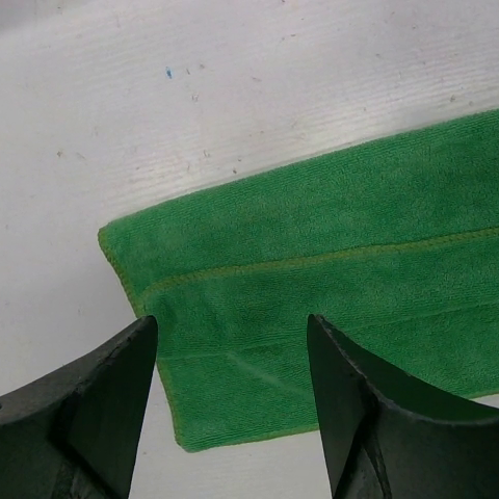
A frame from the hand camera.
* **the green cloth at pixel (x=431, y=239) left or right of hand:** right
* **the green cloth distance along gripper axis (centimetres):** 6.5
